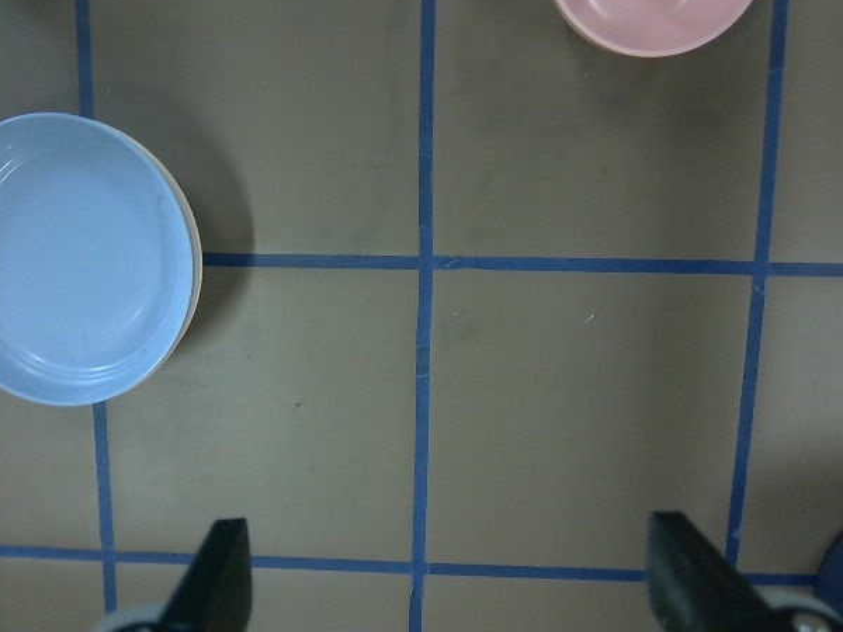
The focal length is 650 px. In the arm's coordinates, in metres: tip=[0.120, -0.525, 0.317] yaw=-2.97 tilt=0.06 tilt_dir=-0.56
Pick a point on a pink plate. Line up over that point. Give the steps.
Pink plate: pixel (632, 6)
Spot straight below the gripper: (432, 341)
Offset right in the image ≈ 0.138 m
Offset up in the image ≈ 0.226 m
Image right, in the arm's axes = (cos(yaw), sin(yaw)) = (cos(-2.97), sin(-2.97)) = (-0.985, -0.171)
Image up, in the arm's axes = (-sin(yaw), cos(yaw)) = (0.171, -0.985)
Move = offset right · image right + offset up · image up = 0.138 · (-0.985, -0.171) + 0.226 · (0.171, -0.985) = (-0.097, -0.246) m
Target = tip + move = (0.120, -0.525) + (-0.097, -0.246) = (0.023, -0.771) m
Distance to move = √((-0.097)² + (-0.246)²) = 0.264 m
Lined up to begin with (within 0.02 m)? 0.264 ≥ 0.02, so no
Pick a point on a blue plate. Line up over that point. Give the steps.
Blue plate: pixel (73, 259)
Spot straight below the gripper: (432, 341)
Offset right in the image ≈ -0.263 m
Offset up in the image ≈ 0.066 m
Image right, in the arm's axes = (cos(yaw), sin(yaw)) = (cos(-2.97), sin(-2.97)) = (-0.985, -0.171)
Image up, in the arm's axes = (-sin(yaw), cos(yaw)) = (0.171, -0.985)
Move = offset right · image right + offset up · image up = -0.263 · (-0.985, -0.171) + 0.066 · (0.171, -0.985) = (0.270, -0.020) m
Target = tip + move = (0.120, -0.525) + (0.270, -0.020) = (0.390, -0.545) m
Distance to move = √(0.270² + (-0.020)²) = 0.271 m
Lined up to begin with (within 0.02 m)? 0.271 ≥ 0.02, so no
